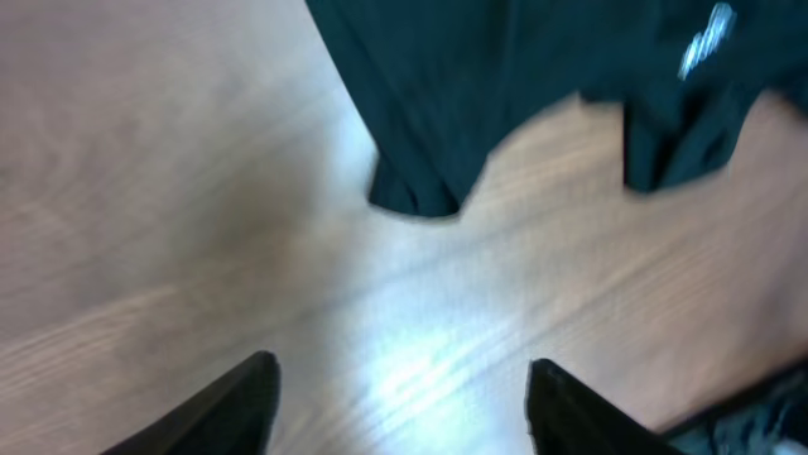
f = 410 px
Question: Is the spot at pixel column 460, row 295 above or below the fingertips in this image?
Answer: above

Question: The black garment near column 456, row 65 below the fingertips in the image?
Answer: no

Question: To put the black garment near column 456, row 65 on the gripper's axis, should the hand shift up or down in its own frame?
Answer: up

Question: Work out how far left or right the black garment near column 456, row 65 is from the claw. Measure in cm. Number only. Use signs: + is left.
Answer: -4.1

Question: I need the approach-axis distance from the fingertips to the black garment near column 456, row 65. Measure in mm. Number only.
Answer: 278

